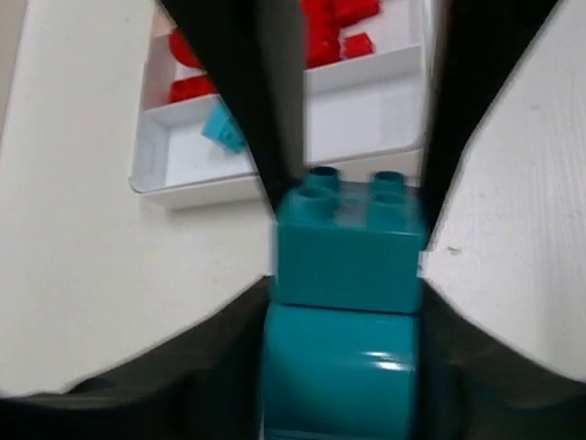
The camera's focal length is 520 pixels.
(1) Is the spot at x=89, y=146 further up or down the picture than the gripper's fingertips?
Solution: up
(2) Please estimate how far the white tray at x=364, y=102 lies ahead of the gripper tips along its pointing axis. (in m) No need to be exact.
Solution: 0.27
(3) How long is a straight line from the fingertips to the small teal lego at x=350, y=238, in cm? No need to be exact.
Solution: 4
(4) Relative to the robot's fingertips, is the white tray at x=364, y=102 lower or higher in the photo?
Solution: higher
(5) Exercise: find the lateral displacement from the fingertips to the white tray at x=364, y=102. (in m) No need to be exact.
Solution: 0.01 right
